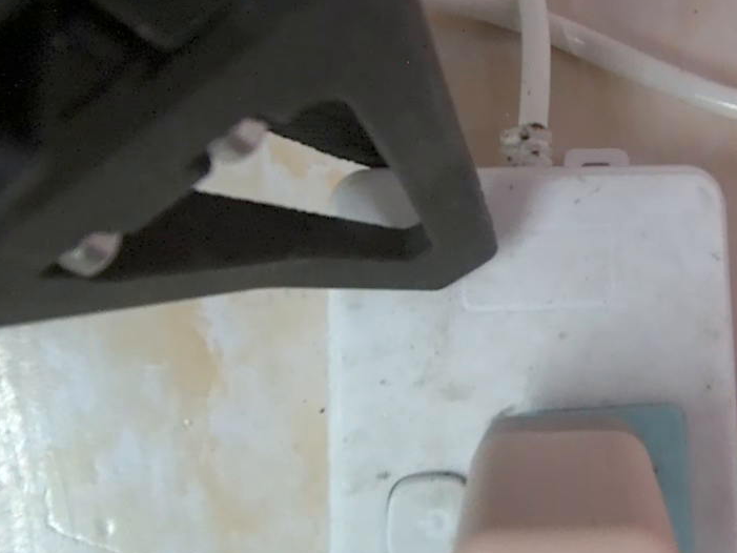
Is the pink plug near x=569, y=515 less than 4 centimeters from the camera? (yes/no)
No.

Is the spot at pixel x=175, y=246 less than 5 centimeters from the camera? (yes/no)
No.

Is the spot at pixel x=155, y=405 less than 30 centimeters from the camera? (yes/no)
Yes.

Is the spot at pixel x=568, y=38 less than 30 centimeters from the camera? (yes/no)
Yes.

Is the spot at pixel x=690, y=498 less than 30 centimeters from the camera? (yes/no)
Yes.

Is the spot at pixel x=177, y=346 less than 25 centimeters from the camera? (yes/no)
Yes.

